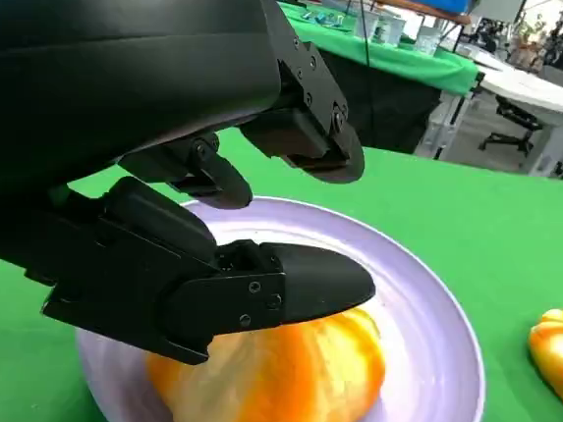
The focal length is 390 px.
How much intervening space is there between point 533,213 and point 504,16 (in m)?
0.92

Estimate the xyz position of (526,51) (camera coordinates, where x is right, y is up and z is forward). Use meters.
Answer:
(2.998, 1.969, 4.629)

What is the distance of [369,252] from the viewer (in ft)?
0.87

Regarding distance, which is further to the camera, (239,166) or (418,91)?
(418,91)

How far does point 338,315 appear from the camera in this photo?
0.16m

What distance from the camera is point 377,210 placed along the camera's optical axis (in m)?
0.36

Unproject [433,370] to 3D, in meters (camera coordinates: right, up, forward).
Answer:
(0.078, -0.082, 0.196)

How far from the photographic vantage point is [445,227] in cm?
35.9

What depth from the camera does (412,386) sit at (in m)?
0.19

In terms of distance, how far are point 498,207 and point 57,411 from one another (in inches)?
17.27

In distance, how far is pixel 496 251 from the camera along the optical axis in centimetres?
33.7

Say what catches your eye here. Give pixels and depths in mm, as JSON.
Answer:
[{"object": "plate floor", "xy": [430, 366], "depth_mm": 199}]

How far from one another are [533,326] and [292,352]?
207 millimetres

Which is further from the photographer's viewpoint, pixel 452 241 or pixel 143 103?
pixel 452 241

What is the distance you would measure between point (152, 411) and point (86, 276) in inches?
3.61

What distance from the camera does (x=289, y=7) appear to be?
3.312 feet

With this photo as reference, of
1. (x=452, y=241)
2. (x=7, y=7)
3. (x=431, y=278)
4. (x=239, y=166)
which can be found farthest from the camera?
(x=239, y=166)

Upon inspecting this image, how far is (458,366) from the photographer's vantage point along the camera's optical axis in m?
0.19
